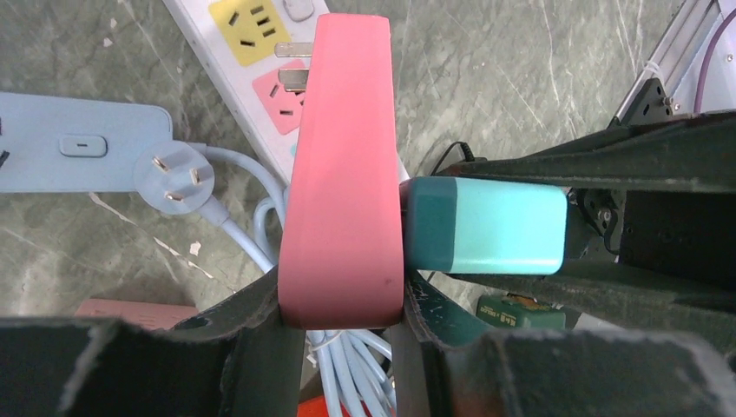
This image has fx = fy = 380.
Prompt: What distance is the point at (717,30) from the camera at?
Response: 51.8cm

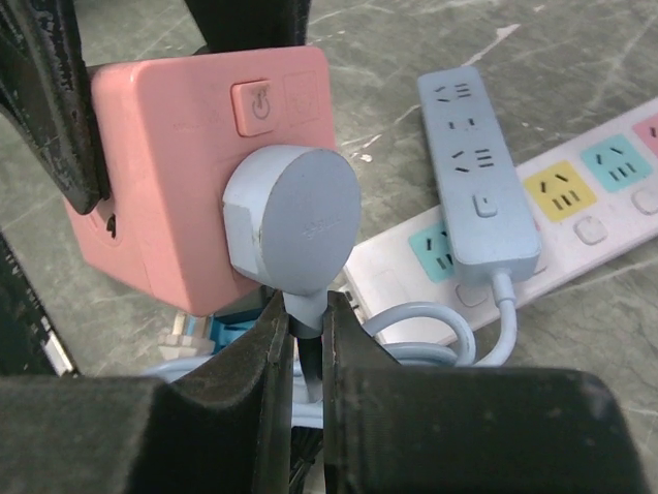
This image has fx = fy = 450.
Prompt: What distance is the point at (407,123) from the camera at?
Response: 34.7cm

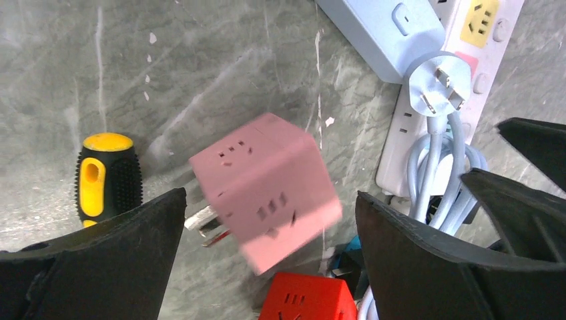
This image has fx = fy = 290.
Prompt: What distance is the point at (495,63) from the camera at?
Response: 23.7cm

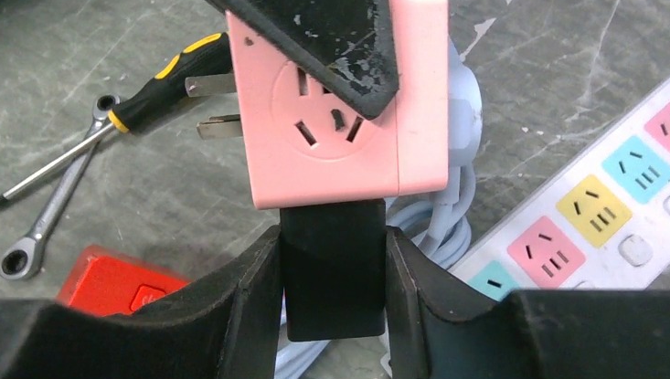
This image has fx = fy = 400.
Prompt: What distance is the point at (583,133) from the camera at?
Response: 27.4cm

